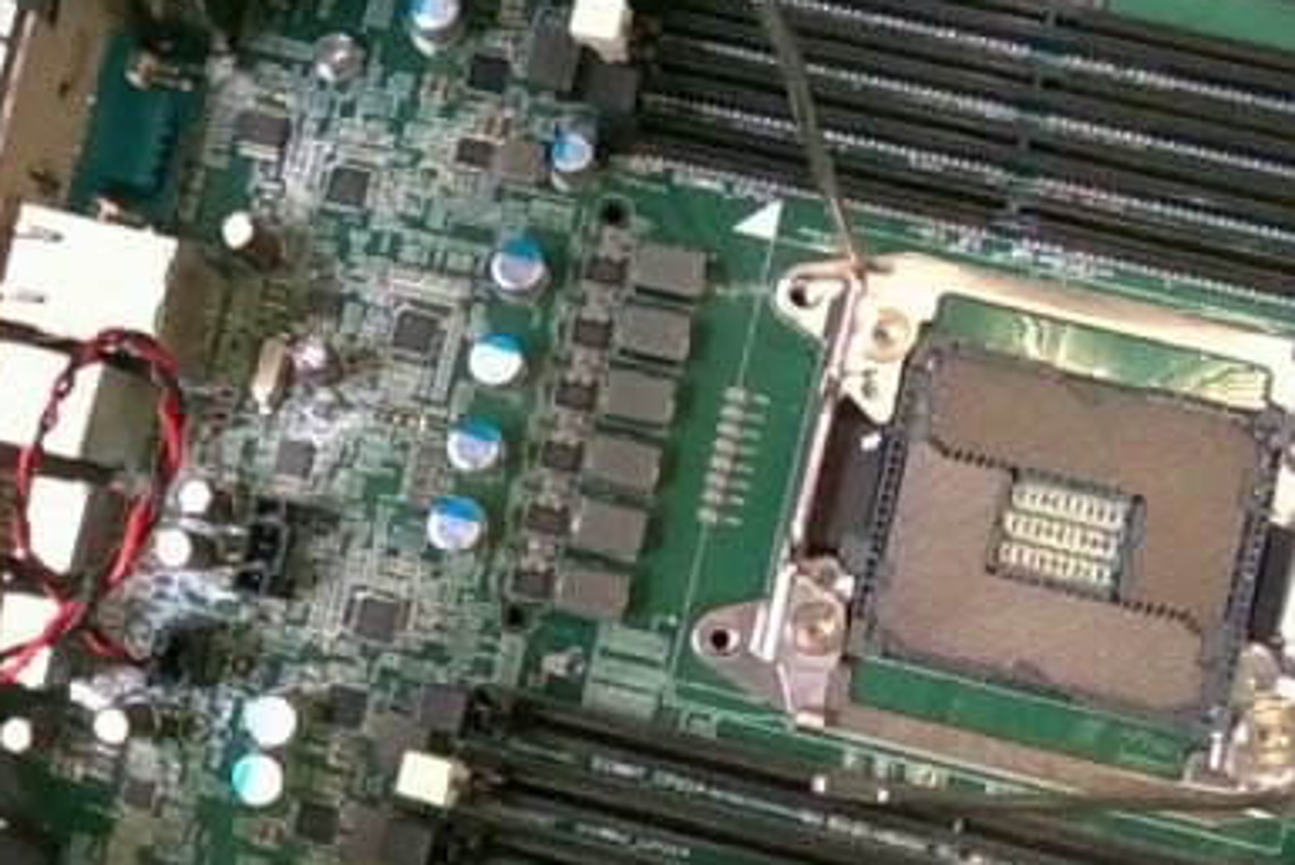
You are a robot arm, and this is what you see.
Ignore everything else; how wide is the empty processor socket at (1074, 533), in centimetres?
About 5.8 centimetres across.
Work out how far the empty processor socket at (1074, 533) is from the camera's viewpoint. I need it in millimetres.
Looks like 205 millimetres.
